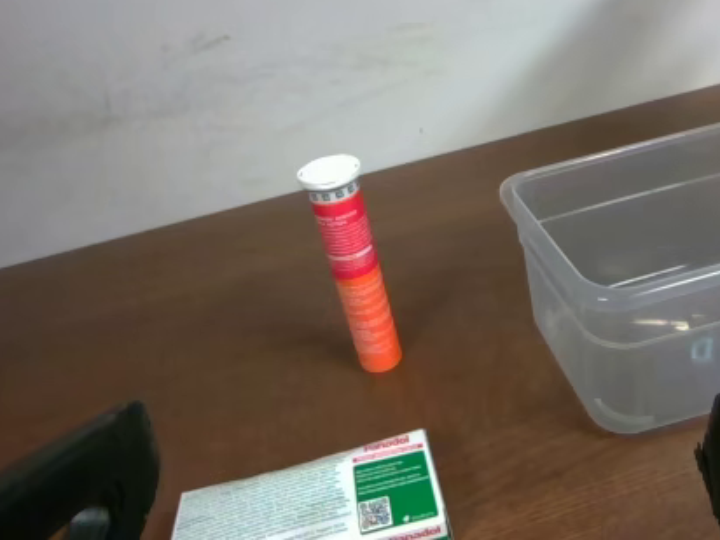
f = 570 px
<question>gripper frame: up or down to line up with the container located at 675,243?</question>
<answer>down</answer>
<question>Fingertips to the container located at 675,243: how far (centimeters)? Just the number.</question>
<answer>33.5</answer>
